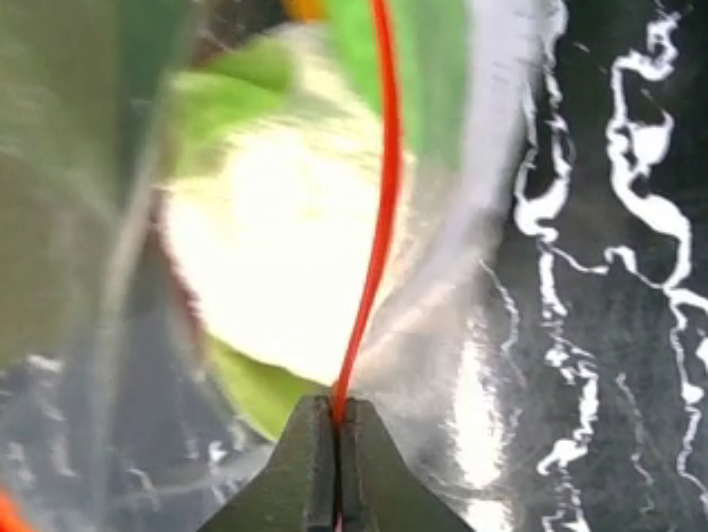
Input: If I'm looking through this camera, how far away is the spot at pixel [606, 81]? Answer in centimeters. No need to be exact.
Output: 33 centimeters
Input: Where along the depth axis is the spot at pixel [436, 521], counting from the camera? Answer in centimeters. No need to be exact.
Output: 9 centimeters
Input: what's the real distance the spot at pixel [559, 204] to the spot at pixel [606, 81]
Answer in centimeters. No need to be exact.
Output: 5 centimeters
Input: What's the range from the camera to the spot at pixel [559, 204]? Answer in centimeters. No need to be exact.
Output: 35 centimeters
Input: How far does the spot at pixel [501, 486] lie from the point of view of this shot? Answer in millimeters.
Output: 379 millimeters
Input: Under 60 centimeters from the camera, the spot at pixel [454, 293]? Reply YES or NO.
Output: YES
